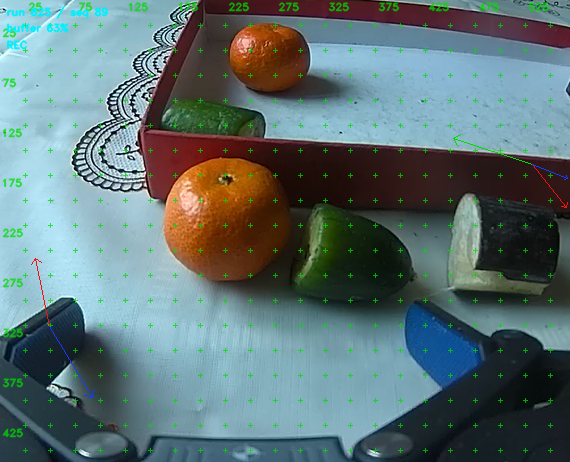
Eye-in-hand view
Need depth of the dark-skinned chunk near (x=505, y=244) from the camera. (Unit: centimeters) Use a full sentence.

The dark-skinned chunk near (x=505, y=244) appears at a camera distance of 14.9 cm.

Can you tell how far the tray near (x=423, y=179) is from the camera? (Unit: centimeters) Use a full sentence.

The photo places the tray near (x=423, y=179) at a depth of 18.3 cm.

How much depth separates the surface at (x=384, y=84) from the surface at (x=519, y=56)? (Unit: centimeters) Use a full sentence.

The depth offset of the surface at (x=519, y=56) relative to the surface at (x=384, y=84) is 4.9 cm.

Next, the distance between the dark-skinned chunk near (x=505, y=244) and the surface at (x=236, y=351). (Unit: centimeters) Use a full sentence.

A straight line from the dark-skinned chunk near (x=505, y=244) to the surface at (x=236, y=351) would be 9.2 cm long.

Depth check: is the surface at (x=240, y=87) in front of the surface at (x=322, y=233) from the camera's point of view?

no

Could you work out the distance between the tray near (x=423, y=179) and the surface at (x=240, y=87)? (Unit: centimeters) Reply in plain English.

Straight-line distance, the tray near (x=423, y=179) to the surface at (x=240, y=87): 13.1 cm.

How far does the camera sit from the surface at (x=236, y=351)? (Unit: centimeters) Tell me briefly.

The surface at (x=236, y=351) sits 14.6 cm from the camera.

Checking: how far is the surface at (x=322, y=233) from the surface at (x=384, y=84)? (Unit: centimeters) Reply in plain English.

Straight-line distance, the surface at (x=322, y=233) to the surface at (x=384, y=84): 16.3 cm.

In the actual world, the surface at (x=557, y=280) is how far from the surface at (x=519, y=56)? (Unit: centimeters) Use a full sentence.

Taking depth into account, the surface at (x=557, y=280) and the surface at (x=519, y=56) are 22.8 cm apart.

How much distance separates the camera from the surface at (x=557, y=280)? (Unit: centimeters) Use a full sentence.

The photo places the surface at (x=557, y=280) at a depth of 17.3 cm.

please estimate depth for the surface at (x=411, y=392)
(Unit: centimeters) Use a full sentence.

Along the camera's viewing axis, the surface at (x=411, y=392) is 13.8 cm out.

